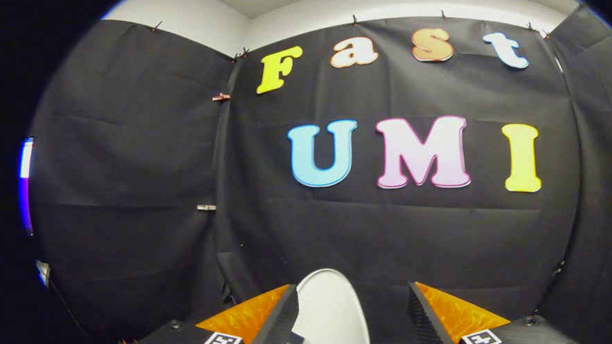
> How far from the camera would you say the spot at pixel (197, 289) is? No need to be exact.
The camera is 111 centimetres from the spot at pixel (197, 289).
> Camera-to-spot at pixel (425, 53) range? No need to be exact.
Roughly 84 centimetres.
> Depth check: which is nearer the camera, the spot at pixel (211, 174) or the spot at pixel (294, 255)?
The spot at pixel (294, 255) is in front.
> Of the spot at pixel (231, 214) and the spot at pixel (249, 52), which lies nearer to the camera?
That would be the spot at pixel (231, 214).
> Estimate the distance between the camera and the spot at pixel (473, 297). No need to be exact.
Maybe 59 centimetres.
